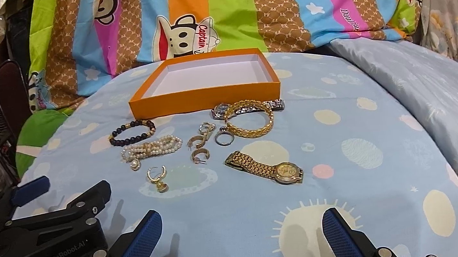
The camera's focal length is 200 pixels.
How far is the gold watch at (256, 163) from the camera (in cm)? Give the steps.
Real size ≈ 6.8 cm
Endpoints: (230, 155), (302, 178)
Size in pixels = sqrt((302 - 230)^2 + (178 - 155)^2) = 76 px
Distance = focal length * real size / size in pixels = 200 * 6.8 / 76 = 17.9 cm
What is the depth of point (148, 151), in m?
0.195
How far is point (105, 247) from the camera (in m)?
0.087
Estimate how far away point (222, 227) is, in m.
0.139
